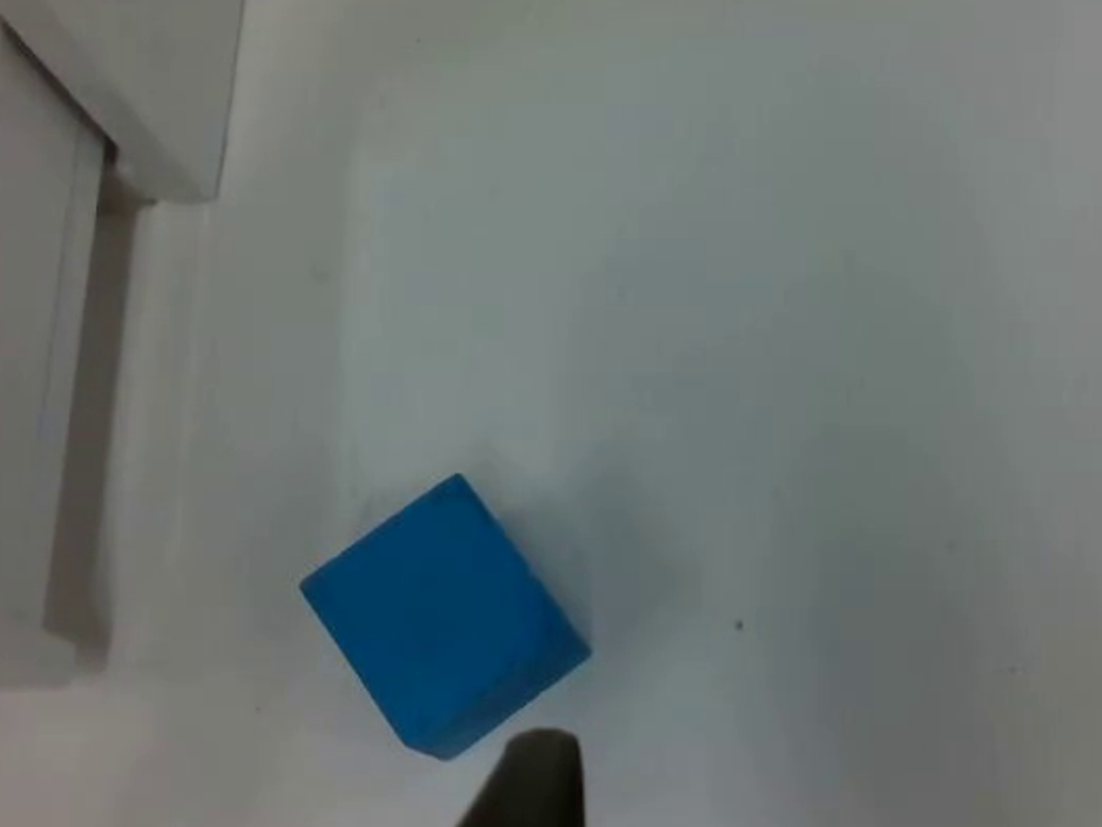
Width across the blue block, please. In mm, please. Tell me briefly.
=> About 49 millimetres, judging by the image.
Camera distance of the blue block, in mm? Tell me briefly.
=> Somewhere near 306 millimetres.
